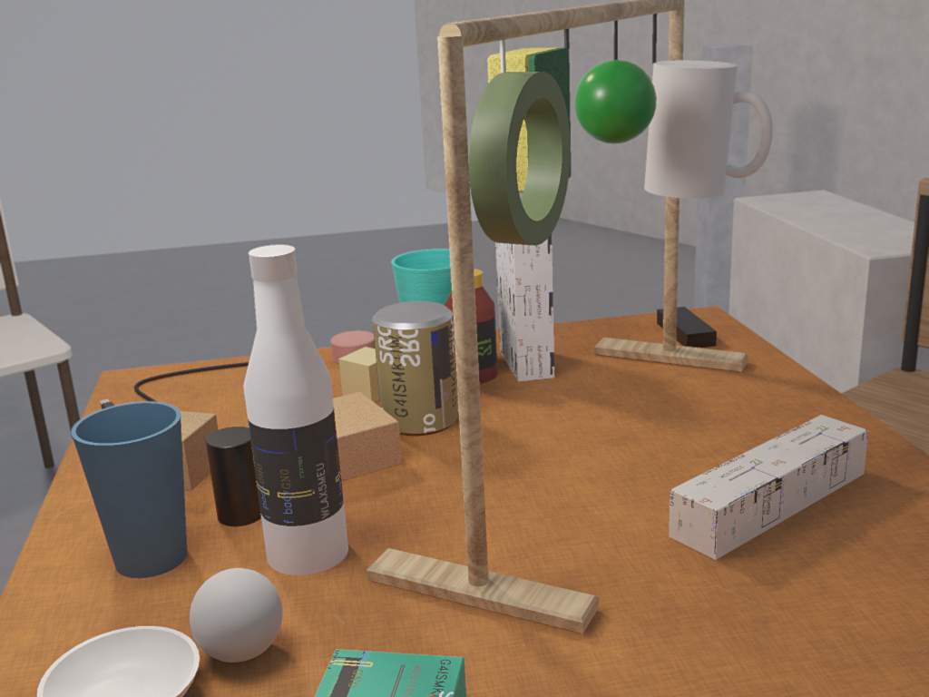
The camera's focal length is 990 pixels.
estimated depth of the surface at (927, 128) (millimeters): 3760
the bottle near (292, 426) distance to camera (millimeters): 672
camera depth of the surface at (501, 629) (millimeters): 640
3D distance between the surface at (843, 52) and the ball near (236, 615) (millimeters): 3970
the block near (690, 329) vs the ball near (236, 615) depth delta (millimeters): 510
the surface at (328, 299) z distance from camera (millimeters): 4281
depth order the mug near (698, 129) vs the surface at (851, 5) - farther: surface at (851, 5)
range to the surface at (361, 469) (millimeters): 850
